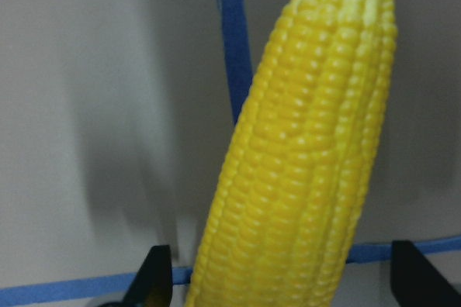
Q1. distance from fingertips to the corn at column 293, row 179, in cm? Round it.
A1. 7 centimetres

